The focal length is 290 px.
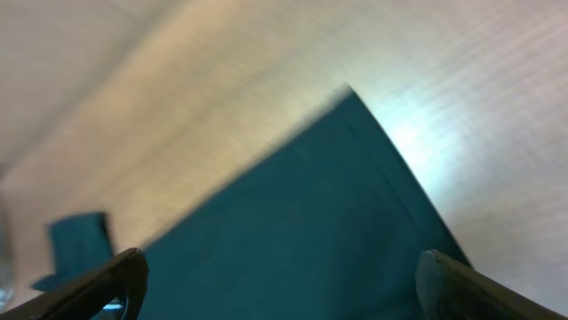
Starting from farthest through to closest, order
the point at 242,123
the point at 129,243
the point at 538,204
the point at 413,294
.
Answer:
the point at 129,243 > the point at 242,123 > the point at 413,294 > the point at 538,204

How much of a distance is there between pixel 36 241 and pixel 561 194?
2.332 feet

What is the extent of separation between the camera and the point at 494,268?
21.0 centimetres

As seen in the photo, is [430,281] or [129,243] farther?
[129,243]

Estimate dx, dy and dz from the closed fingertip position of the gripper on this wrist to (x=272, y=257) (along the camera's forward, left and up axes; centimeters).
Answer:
(19.9, 0.9, -6.6)

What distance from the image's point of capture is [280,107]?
1.009ft

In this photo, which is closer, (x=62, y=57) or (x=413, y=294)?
(x=413, y=294)

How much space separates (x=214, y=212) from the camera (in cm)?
33.4

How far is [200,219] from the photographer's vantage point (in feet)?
1.121

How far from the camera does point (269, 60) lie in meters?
0.320

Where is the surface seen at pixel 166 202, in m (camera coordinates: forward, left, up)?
(0.370, 0.148, -0.056)

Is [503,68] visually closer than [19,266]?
Yes

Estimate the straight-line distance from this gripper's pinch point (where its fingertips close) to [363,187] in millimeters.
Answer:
181

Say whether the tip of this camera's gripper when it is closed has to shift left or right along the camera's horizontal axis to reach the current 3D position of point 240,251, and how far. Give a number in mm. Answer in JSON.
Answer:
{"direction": "left", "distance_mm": 45}

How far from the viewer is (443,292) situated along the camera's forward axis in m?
0.080

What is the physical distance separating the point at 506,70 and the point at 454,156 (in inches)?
2.95

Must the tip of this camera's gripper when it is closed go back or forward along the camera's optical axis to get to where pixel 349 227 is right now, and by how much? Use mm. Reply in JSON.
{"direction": "forward", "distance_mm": 167}

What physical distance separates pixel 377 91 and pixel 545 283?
0.186 metres

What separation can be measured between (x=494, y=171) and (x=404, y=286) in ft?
0.377

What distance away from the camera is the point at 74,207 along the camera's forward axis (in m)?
0.466

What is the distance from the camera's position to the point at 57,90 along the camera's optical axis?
1.476 ft

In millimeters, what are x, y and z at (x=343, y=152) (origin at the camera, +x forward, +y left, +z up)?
(271, -59, 6)

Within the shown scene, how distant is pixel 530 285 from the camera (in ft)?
0.658

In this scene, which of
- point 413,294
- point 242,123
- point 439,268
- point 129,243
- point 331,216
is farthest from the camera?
point 129,243

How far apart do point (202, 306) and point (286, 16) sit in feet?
1.111

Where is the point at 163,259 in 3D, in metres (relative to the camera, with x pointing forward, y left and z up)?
(0.362, 0.149, -0.127)
